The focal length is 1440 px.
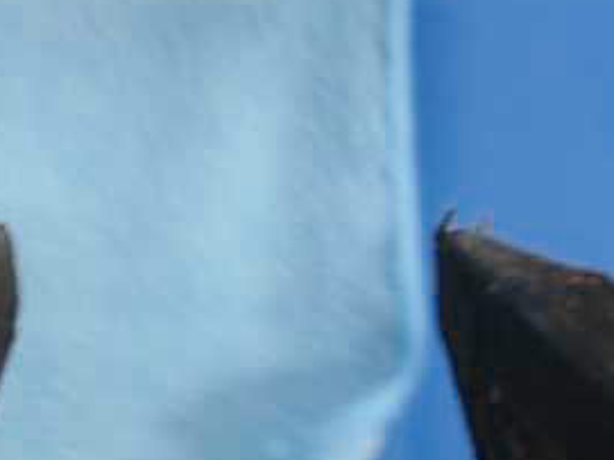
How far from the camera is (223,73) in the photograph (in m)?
0.247

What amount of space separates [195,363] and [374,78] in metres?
0.060

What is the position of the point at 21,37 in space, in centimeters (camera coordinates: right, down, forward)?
(-4.8, -3.3, 24.1)

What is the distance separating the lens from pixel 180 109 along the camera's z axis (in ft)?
0.803

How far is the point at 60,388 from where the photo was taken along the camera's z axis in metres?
0.232

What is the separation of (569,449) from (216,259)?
0.399 feet

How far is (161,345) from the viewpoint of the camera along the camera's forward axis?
9.36 inches

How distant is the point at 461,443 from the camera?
24.8cm

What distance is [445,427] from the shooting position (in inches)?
9.77

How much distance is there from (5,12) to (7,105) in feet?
0.054

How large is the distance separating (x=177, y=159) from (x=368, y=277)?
3.8 centimetres

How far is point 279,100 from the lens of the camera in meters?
0.249

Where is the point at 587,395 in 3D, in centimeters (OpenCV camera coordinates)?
(2.3, 1.3, 11.9)

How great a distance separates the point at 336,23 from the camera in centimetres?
25.4

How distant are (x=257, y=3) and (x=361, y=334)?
2.36 inches

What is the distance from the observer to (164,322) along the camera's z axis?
238 mm

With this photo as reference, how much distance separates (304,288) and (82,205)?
0.131ft

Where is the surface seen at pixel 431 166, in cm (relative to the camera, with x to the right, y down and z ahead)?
(2.2, -1.1, 25.8)
